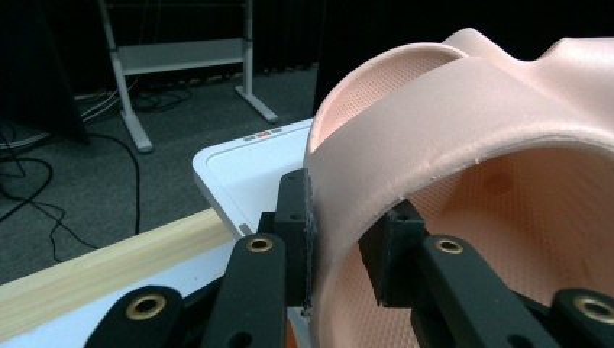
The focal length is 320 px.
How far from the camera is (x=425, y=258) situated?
0.068 metres

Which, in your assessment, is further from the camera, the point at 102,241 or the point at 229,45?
the point at 229,45

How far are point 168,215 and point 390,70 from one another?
129.5 centimetres

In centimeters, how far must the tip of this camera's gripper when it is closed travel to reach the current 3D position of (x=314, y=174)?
1.5

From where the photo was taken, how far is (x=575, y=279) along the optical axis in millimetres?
119

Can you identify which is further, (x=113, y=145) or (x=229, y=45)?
(x=229, y=45)

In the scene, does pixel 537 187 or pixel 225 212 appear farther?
pixel 225 212

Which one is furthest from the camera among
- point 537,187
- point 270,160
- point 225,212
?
point 270,160

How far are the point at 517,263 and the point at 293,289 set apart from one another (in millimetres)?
127

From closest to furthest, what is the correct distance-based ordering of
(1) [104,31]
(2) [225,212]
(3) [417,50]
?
(3) [417,50] < (2) [225,212] < (1) [104,31]

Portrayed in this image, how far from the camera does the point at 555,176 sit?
11.8 centimetres

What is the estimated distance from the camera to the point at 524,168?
0.138 m

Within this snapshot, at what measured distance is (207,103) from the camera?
2027 mm

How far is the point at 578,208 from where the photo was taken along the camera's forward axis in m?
0.110

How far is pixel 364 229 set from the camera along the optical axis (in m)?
0.077

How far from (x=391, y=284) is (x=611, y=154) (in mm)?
58

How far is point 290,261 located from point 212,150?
0.183 meters

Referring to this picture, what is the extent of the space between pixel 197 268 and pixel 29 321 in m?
0.155

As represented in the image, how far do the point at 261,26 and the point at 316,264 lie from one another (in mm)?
2476

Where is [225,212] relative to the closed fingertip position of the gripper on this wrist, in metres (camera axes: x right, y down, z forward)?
(-0.060, 0.016, 0.080)

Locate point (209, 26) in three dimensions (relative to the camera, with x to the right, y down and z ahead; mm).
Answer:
(-597, -899, 1910)

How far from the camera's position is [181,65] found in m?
1.807

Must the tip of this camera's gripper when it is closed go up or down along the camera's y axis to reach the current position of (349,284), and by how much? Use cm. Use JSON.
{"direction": "down", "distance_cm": 3.7}

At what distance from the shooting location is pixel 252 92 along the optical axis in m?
2.288

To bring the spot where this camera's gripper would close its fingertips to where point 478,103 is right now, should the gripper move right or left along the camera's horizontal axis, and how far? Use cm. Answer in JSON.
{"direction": "right", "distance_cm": 3.3}

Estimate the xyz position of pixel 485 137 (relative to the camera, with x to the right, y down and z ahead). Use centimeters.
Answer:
(4.0, -0.8, 6.9)

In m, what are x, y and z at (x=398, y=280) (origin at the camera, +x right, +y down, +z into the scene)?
(0.022, 0.026, 0.076)
